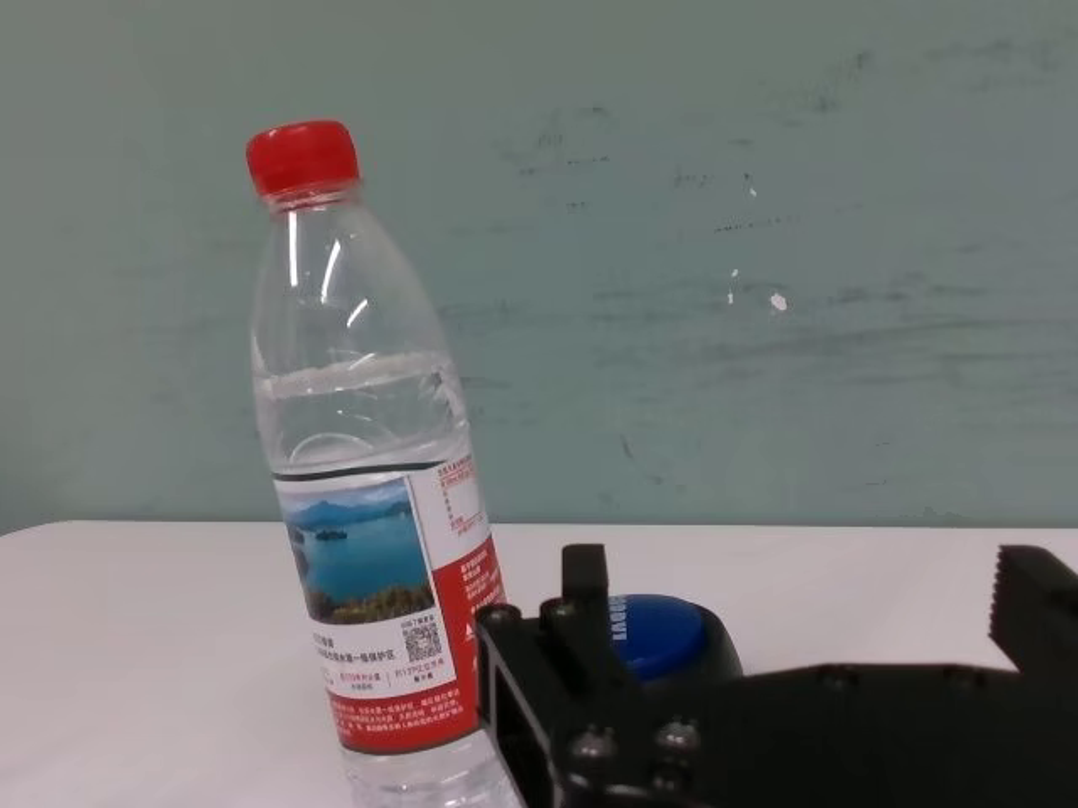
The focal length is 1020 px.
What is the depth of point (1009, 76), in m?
0.452
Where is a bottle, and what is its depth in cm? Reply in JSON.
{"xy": [357, 386], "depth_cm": 29.4}
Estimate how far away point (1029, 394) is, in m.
0.483
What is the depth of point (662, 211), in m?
0.554
